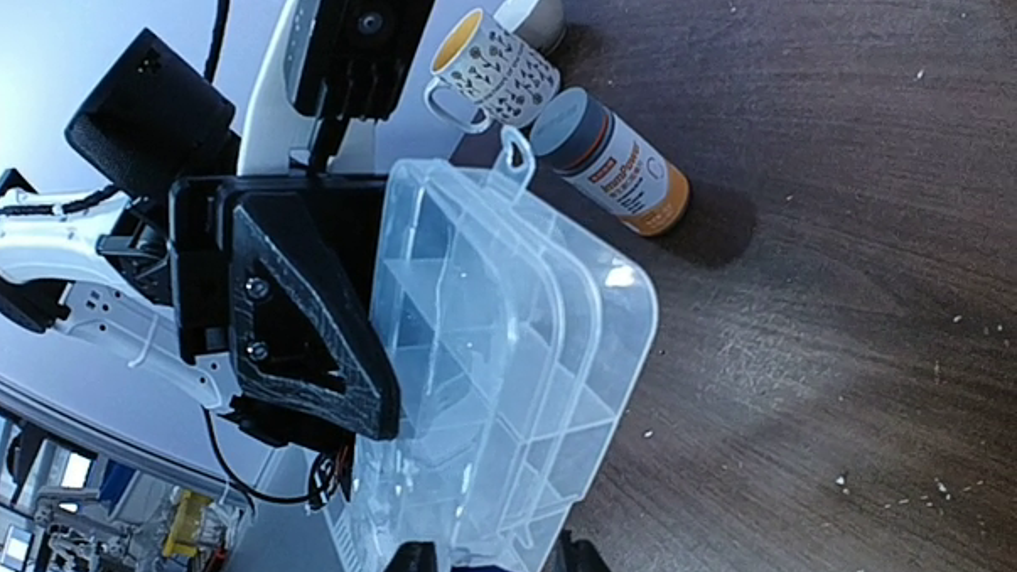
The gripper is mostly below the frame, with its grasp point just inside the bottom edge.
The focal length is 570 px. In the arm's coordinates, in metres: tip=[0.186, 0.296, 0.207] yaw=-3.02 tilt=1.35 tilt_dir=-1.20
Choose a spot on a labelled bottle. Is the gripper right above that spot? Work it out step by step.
Labelled bottle: pixel (581, 135)
Going straight down, the gripper lands at: (495, 566)
Error right in the picture ≈ -0.014 m (measured parallel to the ground, though from here the point appears right of the landing spot)
Error up in the picture ≈ 0.256 m
Picture right, in the arm's axes = (cos(yaw), sin(yaw)) = (cos(-3.02), sin(-3.02)) = (-0.993, -0.121)
Picture up, in the arm's axes = (-sin(yaw), cos(yaw)) = (0.121, -0.993)
Move = error right × picture right + error up × picture up = -0.014 × (-0.993, -0.121) + 0.256 × (0.121, -0.993) = (0.045, -0.253) m
Goal = tip + move = (0.186, 0.296) + (0.045, -0.253) = (0.231, 0.043) m
Distance to move = √(0.045² + (-0.253)²) = 0.257 m
Lined up (within 0.02 m)? 0.257 ≥ 0.02, so no
